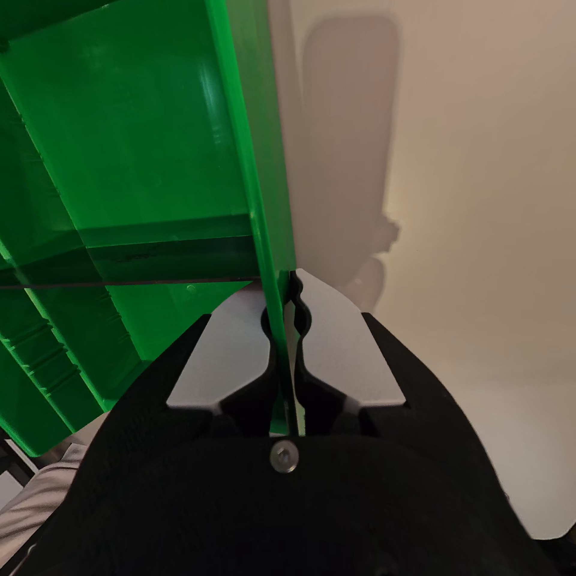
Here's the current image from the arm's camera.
Input: Estimate how far from the lens the point at (x=416, y=273) is. (in millimeters) Just the number.
Output: 163
Input: I'm wondering how far the point at (x=416, y=273) is from the point at (x=290, y=133). (in millimeters) Just the number.
Output: 119
Input: Which is further off, the point at (x=47, y=202) or the point at (x=119, y=540)?
Output: point at (x=47, y=202)
Input: How far away from the viewer does the point at (x=558, y=55) sit (millimeters)? Just the number.
Output: 107
Input: At what distance from the camera does the point at (x=382, y=341) appear (millimeters)? Just the number.
Output: 83
Input: The point at (x=47, y=202) from the point at (x=382, y=341), distance (millimeters)? Just the number.
Output: 239
